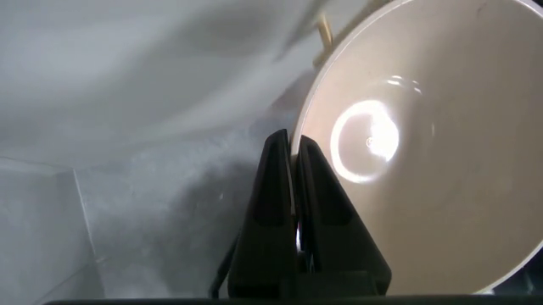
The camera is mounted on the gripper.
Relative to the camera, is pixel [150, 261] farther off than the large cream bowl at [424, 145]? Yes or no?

Yes

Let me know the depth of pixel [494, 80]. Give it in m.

Approximately 0.15 m

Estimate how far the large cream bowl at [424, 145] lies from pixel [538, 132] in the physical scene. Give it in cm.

Approximately 6 cm

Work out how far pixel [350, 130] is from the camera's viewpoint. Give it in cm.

Approximately 18 cm

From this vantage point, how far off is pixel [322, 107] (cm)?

Approximately 15 cm

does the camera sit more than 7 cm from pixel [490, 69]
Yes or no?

Yes

